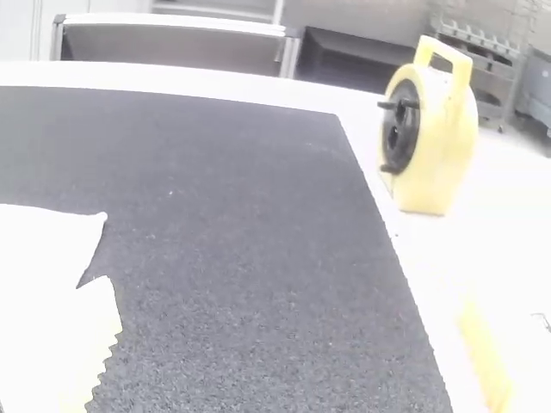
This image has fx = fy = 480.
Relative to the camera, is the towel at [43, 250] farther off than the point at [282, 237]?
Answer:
No.
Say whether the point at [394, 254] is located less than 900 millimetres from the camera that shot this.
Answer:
Yes.
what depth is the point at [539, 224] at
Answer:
672 millimetres or so.
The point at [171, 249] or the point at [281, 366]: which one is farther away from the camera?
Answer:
The point at [171, 249] lies farther out.
